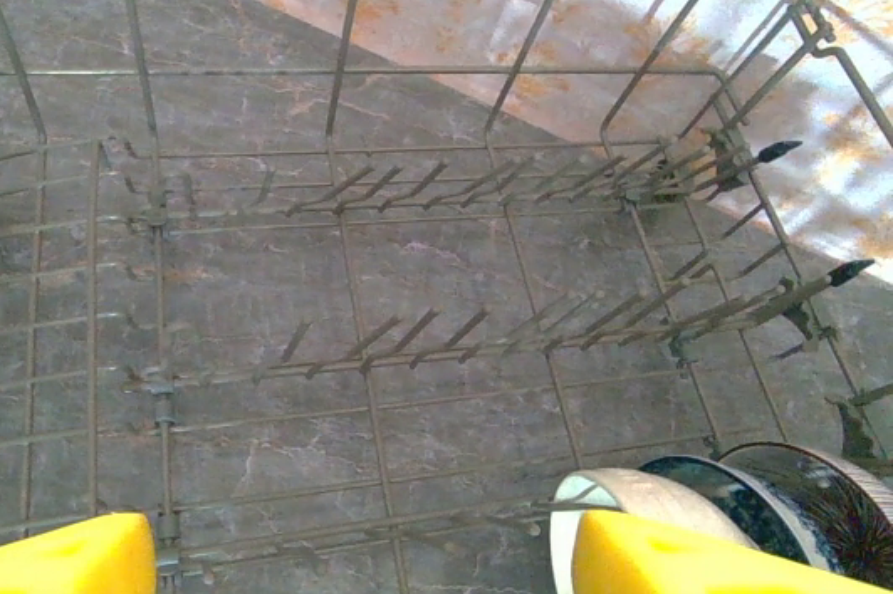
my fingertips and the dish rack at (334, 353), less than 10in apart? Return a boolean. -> False
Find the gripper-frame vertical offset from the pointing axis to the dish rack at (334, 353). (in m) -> down: 0.13
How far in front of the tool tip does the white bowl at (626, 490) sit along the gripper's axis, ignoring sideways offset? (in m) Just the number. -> 0.13
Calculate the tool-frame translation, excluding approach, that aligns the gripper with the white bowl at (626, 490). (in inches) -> right: 4, then down: 4
